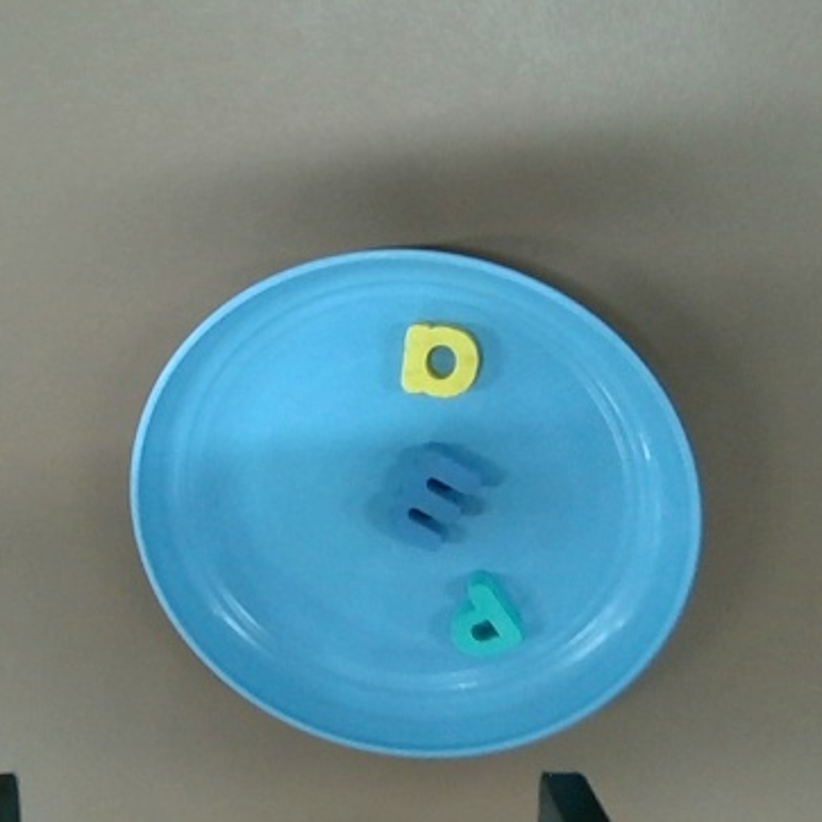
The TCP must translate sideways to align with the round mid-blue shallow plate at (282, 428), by 1.0 centimeters left.
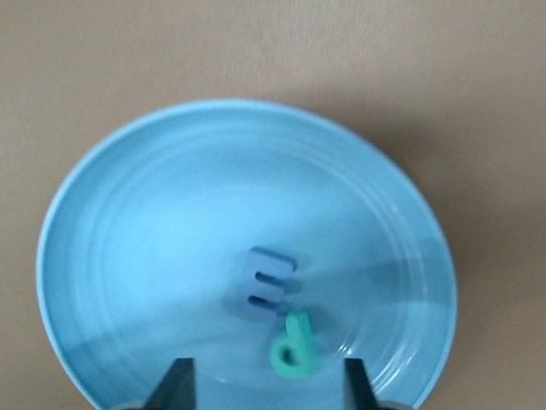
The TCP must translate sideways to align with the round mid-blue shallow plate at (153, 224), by 5.9 centimeters left.
